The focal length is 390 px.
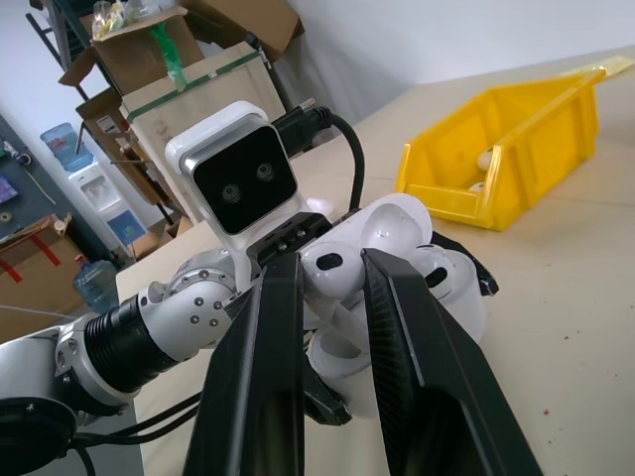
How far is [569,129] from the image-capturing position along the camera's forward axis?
0.359 metres

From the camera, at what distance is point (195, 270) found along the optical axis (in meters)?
0.254

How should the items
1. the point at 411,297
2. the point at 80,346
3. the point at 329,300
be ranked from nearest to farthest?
the point at 411,297 → the point at 329,300 → the point at 80,346

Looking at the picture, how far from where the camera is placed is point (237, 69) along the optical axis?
3.430ft

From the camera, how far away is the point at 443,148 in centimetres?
42.7

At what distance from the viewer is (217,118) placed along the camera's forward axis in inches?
6.81

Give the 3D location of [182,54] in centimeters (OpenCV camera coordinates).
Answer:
(-33.1, -46.9, 99.4)

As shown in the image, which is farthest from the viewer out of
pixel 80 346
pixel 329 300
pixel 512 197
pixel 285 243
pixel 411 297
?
pixel 512 197

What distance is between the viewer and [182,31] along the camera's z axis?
0.985 meters

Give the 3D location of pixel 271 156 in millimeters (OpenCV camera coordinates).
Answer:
(-18, -37, 176)

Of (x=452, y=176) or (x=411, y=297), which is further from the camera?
(x=452, y=176)

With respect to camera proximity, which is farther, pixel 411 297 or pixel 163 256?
pixel 163 256

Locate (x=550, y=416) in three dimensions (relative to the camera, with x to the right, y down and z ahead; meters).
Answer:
(0.129, 0.097, 0.210)

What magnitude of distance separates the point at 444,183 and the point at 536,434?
28.4 centimetres

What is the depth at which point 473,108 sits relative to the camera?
443 millimetres

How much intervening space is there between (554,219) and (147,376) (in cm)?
35.6

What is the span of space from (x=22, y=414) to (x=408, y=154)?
37.3 centimetres

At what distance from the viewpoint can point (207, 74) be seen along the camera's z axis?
101.0 cm

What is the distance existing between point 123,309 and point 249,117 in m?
0.161

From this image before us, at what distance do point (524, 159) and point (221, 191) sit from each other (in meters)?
0.277

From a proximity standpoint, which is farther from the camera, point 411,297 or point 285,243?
point 285,243

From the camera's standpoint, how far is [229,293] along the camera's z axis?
254mm

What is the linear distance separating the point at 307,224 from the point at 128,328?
14.4 cm
